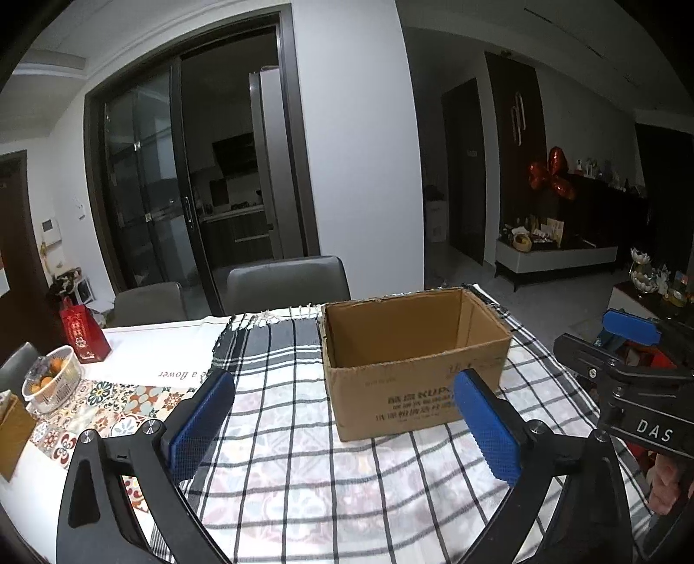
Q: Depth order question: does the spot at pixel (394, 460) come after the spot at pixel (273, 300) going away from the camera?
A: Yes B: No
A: B
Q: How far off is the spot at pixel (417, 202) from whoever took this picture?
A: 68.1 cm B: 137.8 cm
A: B
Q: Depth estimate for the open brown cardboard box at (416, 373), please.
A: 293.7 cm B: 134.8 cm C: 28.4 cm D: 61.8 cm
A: C
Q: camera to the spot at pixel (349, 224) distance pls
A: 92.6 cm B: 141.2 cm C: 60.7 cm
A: B
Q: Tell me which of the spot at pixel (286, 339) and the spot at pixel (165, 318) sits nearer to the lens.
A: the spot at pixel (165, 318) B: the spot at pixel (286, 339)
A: B
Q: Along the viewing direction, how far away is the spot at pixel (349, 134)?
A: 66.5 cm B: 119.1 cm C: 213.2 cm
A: B
